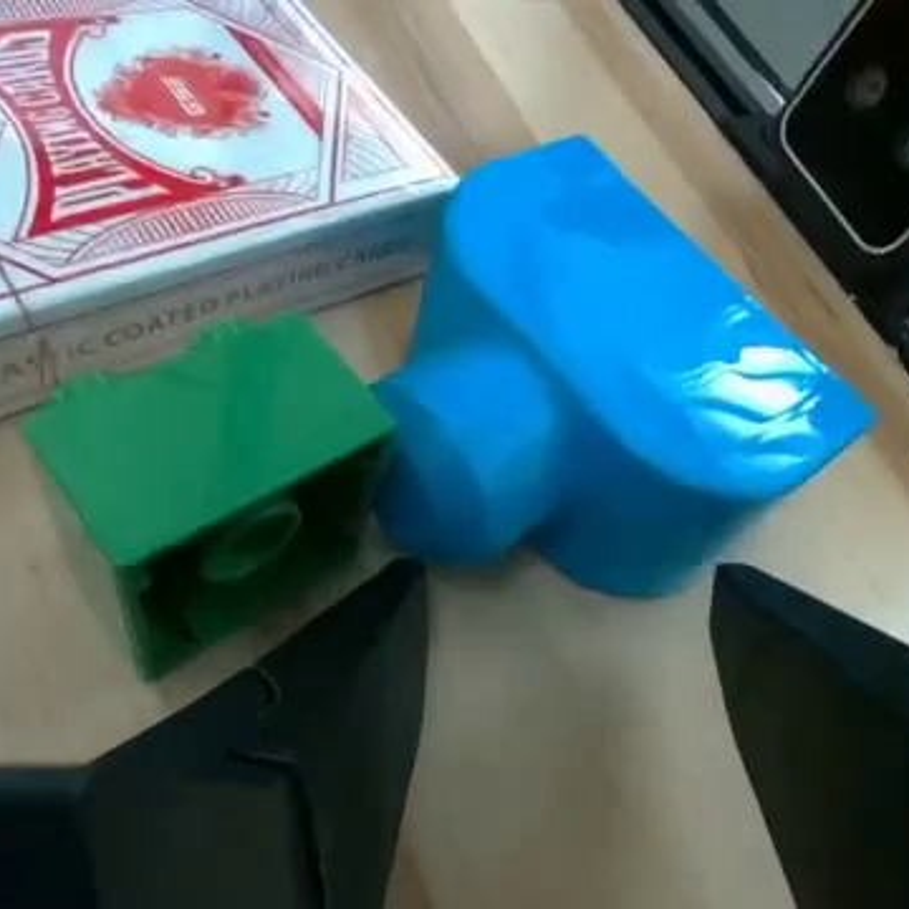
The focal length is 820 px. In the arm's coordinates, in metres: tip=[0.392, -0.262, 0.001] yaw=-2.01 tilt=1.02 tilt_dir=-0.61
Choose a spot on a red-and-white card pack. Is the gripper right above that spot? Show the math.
Red-and-white card pack: at (46, 175)
Spot straight below the gripper: (558, 634)
Error right in the image: about -0.079 m
Error up in the image: about 0.046 m
Image right, in the arm's axes = (cos(yaw), sin(yaw)) = (cos(-2.01), sin(-2.01)) = (-0.425, -0.905)
Image up, in the arm's axes = (-sin(yaw), cos(yaw)) = (0.905, -0.425)
Move = error right * image right + error up * image up = -0.079 * (-0.425, -0.905) + 0.046 * (0.905, -0.425) = (0.075, 0.052) m
New position = tip + move = (0.392, -0.262) + (0.075, 0.052) = (0.467, -0.210) m
Length of the move = sqrt(0.075^2 + 0.052^2) = 0.091 m
Lined up (within 0.02 m)? 0.091 >= 0.02, so no
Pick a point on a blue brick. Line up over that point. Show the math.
Blue brick: at (640, 433)
Spot straight below the gripper: (558, 634)
Error right in the image: about 0.000 m
Error up in the image: about 0.013 m
Image right, in the arm's axes = (cos(yaw), sin(yaw)) = (cos(-2.01), sin(-2.01)) = (-0.425, -0.905)
Image up, in the arm's axes = (-sin(yaw), cos(yaw)) = (0.905, -0.425)
Move = error right * image right + error up * image up = 0.000 * (-0.425, -0.905) + 0.013 * (0.905, -0.425) = (0.012, -0.006) m
New position = tip + move = (0.392, -0.262) + (0.012, -0.006) = (0.404, -0.268) m
Length of the move = sqrt(0.012^2 + (-0.006)^2) = 0.013 m
Lined up already (within 0.02 m)? 0.013 < 0.02, so yes
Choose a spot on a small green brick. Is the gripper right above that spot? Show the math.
Small green brick: at (210, 481)
Spot straight below the gripper: (558, 634)
Error right in the image: about -0.047 m
Error up in the image: about -0.003 m
Image right, in the arm's axes = (cos(yaw), sin(yaw)) = (cos(-2.01), sin(-2.01)) = (-0.425, -0.905)
Image up, in the arm's axes = (-sin(yaw), cos(yaw)) = (0.905, -0.425)
Move = error right * image right + error up * image up = -0.047 * (-0.425, -0.905) + (-0.003) * (0.905, -0.425) = (0.017, 0.044) m
New position = tip + move = (0.392, -0.262) + (0.017, 0.044) = (0.409, -0.218) m
Length of the move = sqrt(0.017^2 + 0.044^2) = 0.047 m
Lined up (within 0.02 m)? 0.047 >= 0.02, so no
